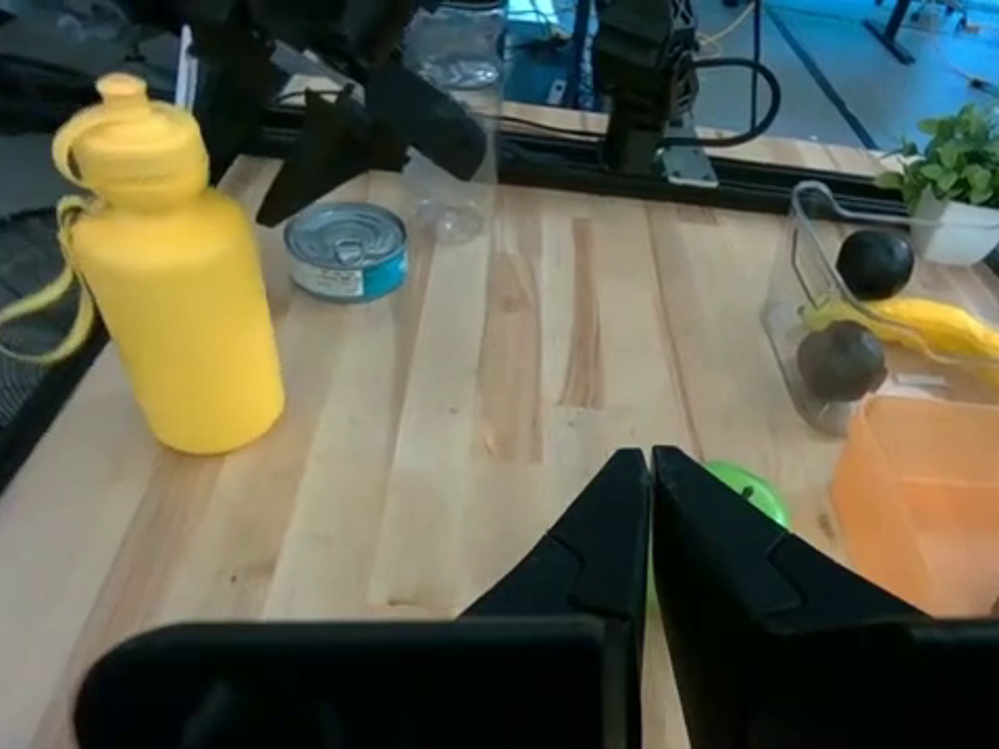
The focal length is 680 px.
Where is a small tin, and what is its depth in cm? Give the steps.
Location: (342, 236)
Edges: (288, 251), (406, 251)
Apparent size = 406 - 288 = 118 px
True size ≈ 8.0 cm
Distance from the camera = focal length × true size / apparent size = 680 × 8.0 / 118 = 46.1 cm
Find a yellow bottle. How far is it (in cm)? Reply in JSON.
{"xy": [157, 242], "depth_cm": 29.3}
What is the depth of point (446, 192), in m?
0.532
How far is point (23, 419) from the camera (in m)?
0.371
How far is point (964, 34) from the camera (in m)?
4.473
